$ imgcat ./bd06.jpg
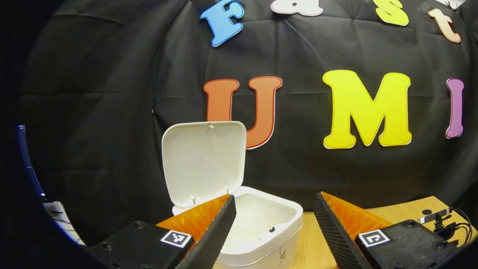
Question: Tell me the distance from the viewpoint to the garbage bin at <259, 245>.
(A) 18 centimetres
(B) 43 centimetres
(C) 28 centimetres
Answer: A

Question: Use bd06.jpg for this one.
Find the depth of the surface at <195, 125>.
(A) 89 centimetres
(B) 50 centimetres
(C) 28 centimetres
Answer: C

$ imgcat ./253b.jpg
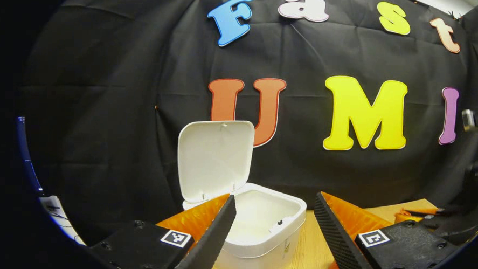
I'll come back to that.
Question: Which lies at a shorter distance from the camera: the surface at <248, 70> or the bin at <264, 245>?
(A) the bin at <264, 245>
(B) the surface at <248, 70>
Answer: A

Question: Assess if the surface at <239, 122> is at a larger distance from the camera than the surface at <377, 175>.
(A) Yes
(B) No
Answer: B

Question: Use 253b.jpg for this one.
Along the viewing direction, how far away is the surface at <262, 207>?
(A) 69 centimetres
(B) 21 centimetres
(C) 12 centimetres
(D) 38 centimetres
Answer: D

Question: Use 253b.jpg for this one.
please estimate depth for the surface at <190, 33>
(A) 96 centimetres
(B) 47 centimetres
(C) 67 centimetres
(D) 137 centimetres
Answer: C

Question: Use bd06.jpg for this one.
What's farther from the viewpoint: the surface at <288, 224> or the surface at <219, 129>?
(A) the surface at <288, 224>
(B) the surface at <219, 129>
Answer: B

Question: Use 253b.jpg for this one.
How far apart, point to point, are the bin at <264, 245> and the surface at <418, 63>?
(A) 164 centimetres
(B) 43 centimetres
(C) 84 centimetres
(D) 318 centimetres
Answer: C

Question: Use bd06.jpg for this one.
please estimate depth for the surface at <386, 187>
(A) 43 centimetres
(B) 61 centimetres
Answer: A

